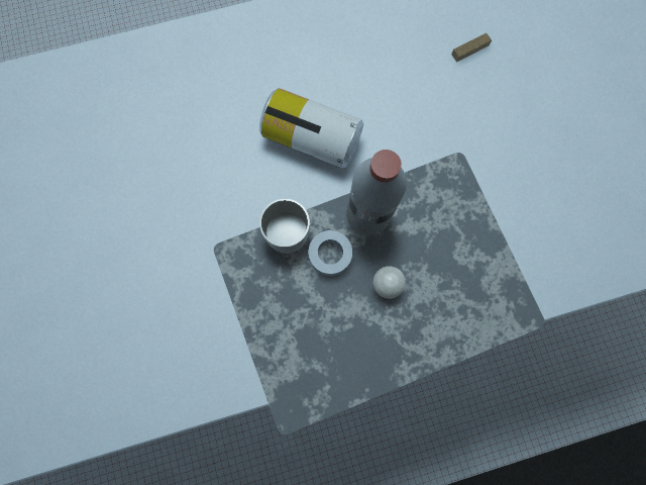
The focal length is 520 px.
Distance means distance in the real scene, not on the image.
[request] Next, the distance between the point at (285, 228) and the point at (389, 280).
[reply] 5.9 inches
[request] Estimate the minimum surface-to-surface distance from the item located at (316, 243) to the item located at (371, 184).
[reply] 0.7 inches
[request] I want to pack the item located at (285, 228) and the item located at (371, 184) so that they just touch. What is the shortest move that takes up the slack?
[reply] 2.0 inches
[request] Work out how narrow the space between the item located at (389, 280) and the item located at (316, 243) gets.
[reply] 1.4 inches
